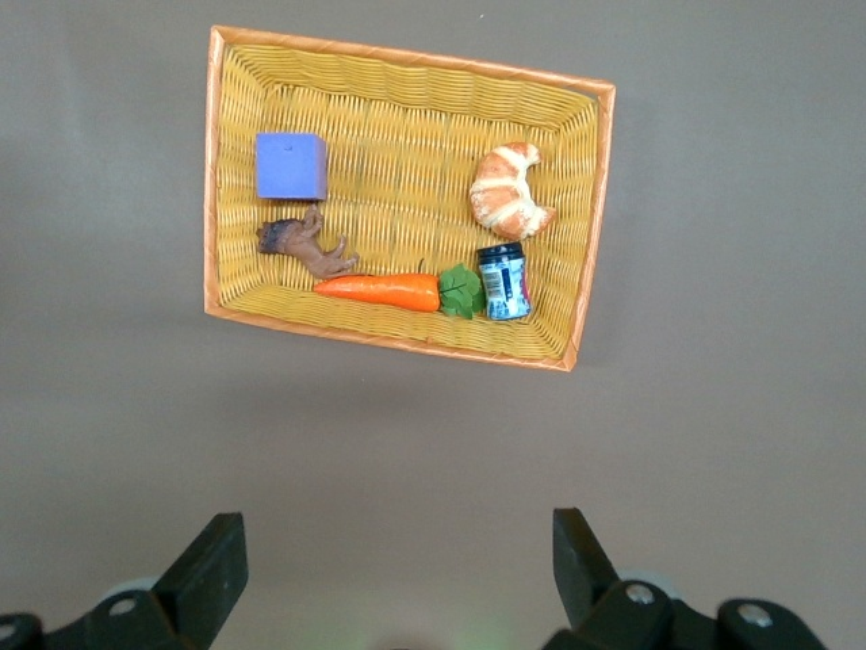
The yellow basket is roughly 39.7 centimeters across.
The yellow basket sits 56.7 centimeters from the camera.
